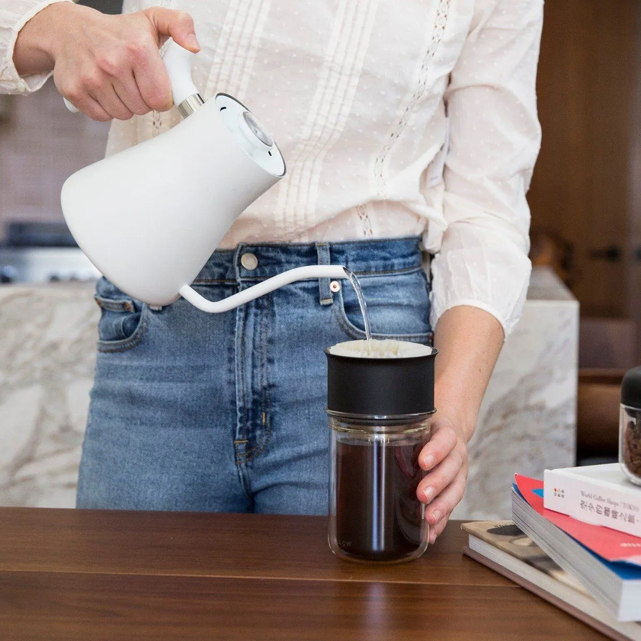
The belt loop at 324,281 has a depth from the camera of 50.9 in.
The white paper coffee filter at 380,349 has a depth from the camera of 43.1 in.
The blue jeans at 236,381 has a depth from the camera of 50.7 in.
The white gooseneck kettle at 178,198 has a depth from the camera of 43.1 in.
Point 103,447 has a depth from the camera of 52.2 in.
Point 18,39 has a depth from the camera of 45.7 in.
